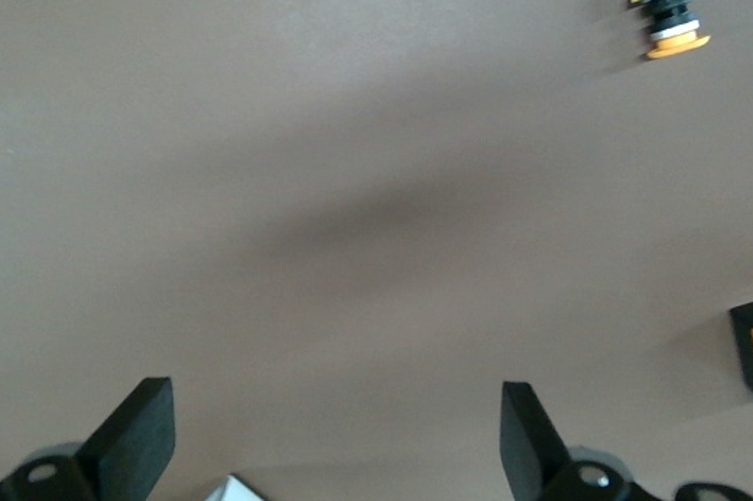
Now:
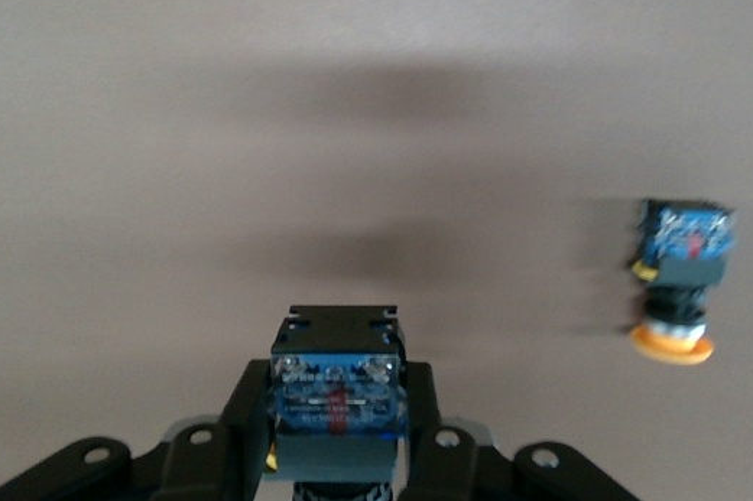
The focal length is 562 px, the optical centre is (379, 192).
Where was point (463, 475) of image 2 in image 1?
on the gripper
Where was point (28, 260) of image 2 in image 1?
[189, 167]
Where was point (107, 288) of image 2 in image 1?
[253, 167]
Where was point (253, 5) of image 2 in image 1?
out of view
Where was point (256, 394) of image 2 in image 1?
on the gripper
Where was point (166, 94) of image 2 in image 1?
out of view
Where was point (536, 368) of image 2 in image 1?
[589, 112]
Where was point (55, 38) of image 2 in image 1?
out of view
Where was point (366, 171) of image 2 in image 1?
[415, 3]
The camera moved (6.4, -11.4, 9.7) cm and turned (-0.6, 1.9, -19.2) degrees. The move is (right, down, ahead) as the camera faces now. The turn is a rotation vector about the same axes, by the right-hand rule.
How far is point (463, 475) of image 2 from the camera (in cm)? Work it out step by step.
Same point in image 1: it moves with the camera, so can't triangulate
Depth ≈ 10.4 cm
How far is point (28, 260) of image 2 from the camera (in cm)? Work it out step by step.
Same point in image 1: (189, 167)
Lens distortion: small
With the camera's turn undone = (189, 167) rotated by (0.6, -1.9, 19.2) degrees = (188, 96)
Parallax in y = 96 − 260 = -164 px
Pixels from centre = 96 − 192 = -96 px
Depth = (focal length × move down − pixels from centre × move ahead) ÷ parallax = (562 × (-11.4) − (-96) × 9.7) ÷ (-164) = (-6406.8 − (-931.2)) ÷ (-164) = -5475.6 ÷ (-164) = 33.4 cm
